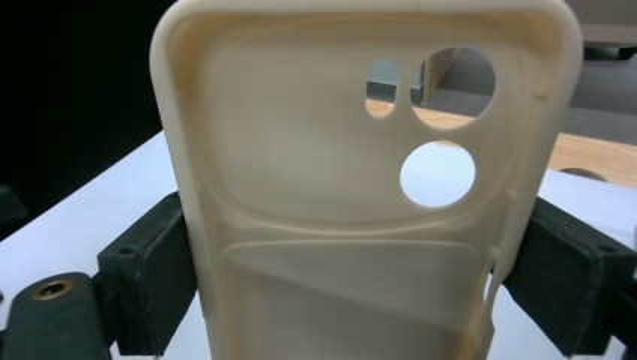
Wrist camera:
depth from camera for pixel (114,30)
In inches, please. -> 40.3in
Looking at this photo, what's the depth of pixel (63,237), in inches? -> 14.9in
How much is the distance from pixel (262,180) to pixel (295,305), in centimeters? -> 3.4cm
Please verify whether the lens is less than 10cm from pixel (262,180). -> yes
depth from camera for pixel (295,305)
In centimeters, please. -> 8.3cm
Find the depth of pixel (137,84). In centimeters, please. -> 110.7cm
